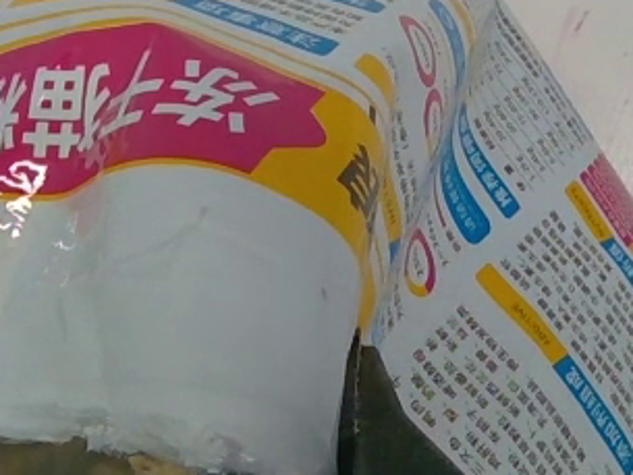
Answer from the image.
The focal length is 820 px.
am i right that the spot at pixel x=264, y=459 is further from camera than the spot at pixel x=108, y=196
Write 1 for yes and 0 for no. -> 0
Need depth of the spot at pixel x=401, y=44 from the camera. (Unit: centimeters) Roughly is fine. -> 19
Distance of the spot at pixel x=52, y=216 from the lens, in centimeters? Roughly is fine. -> 14
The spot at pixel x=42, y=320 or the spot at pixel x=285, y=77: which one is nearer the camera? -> spot at pixel x=42, y=320
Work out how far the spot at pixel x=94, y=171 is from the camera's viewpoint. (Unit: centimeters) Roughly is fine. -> 14
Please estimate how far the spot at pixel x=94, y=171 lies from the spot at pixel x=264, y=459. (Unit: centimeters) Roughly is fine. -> 7
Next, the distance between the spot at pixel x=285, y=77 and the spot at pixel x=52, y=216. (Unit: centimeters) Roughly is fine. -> 5
